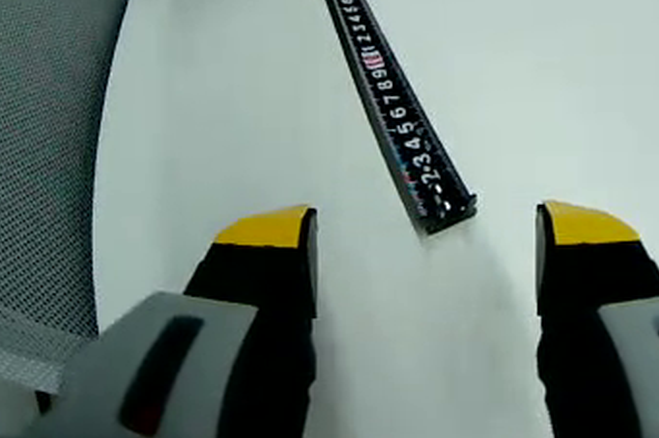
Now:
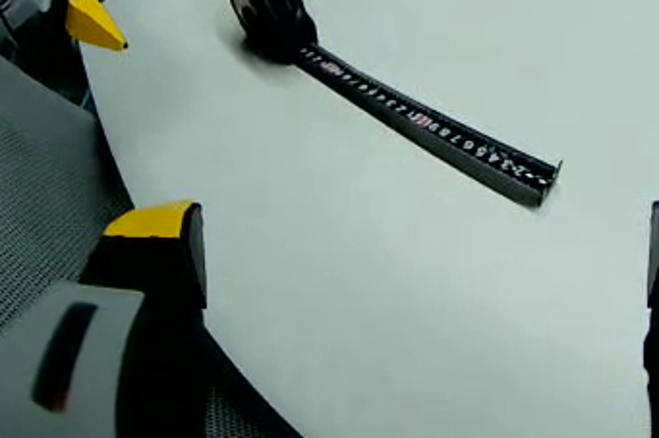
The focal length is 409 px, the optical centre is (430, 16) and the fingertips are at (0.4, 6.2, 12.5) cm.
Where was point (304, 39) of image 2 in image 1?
out of view
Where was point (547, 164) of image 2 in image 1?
[464, 187]
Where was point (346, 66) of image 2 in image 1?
out of view
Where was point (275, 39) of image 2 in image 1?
out of view
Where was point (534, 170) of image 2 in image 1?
[446, 186]
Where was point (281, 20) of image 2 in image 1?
out of view
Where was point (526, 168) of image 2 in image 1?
[439, 178]
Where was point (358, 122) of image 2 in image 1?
[321, 36]
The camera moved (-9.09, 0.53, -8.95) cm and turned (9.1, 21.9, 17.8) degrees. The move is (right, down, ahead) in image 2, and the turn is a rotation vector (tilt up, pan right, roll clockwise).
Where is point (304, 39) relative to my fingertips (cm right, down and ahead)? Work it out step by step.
In image 1: out of view, so can't triangulate
Estimated depth ≈ 35.4 cm
Right of the camera ≈ -11.3 cm
Down from the camera ≈ 2.1 cm
Offset = (right, down, depth) - fingertips = (-11.3, 2.1, 35.4) - (0.4, 6.2, 12.5) = (-11.7, -4.1, 22.9) cm
Between the fingers? no
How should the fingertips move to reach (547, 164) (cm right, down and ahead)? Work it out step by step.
In image 1: (464, 187)
Lens distortion: large, but it mostly cancels out here
With the camera's turn undone = (464, 187) rotated by (-9.1, -21.9, -17.8) degrees = (371, 277)
Shift in x = 371 - 547 = -176 px
Pixels from centre = 371 - 430 = -59 px
Depth = (focal length · move right - pixels from centre · move ahead) / shift = (409 · (-9.09) - (-59) · (-8.95)) / (-176) = (-3717.81 - 528.05) / (-176) = -4245.86 / (-176) = 24.1 cm
Right of the camera ≈ 7.5 cm
Down from the camera ≈ 9.4 cm
Offset = (right, down, depth) - fingertips = (7.5, 9.4, 24.1) - (0.4, 6.2, 12.5) = (7.1, 3.2, 11.6) cm
Between the fingers? no
